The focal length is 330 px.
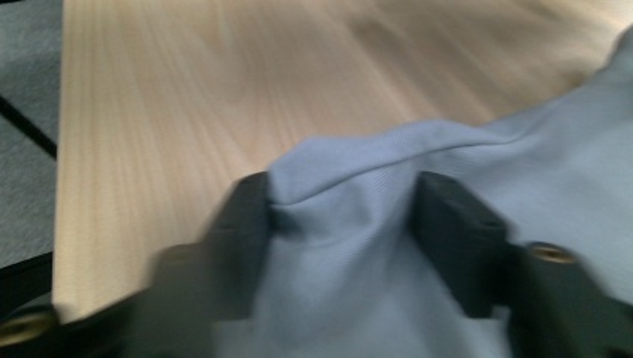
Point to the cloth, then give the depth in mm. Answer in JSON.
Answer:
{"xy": [538, 172], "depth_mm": 101}

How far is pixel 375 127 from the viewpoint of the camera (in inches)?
5.35

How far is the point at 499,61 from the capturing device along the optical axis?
0.522ft

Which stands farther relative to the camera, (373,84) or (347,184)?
(373,84)

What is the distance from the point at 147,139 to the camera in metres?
0.130

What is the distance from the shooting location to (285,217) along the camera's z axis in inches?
3.60

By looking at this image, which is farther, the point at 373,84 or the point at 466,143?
the point at 373,84

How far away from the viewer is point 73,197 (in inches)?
4.53

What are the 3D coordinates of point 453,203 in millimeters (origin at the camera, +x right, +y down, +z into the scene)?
(32, 6, 76)

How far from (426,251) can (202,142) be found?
0.093 m

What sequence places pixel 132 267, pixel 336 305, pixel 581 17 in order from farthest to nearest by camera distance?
pixel 581 17 > pixel 132 267 > pixel 336 305

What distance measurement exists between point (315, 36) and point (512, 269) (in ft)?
0.471

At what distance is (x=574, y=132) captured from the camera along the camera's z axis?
0.371 ft

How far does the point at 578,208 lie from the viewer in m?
0.094

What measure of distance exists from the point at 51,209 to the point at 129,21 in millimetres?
906

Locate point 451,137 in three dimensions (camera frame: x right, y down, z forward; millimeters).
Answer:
(47, -14, 113)

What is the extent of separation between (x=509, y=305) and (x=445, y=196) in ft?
0.089

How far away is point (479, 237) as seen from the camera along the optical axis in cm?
6.6
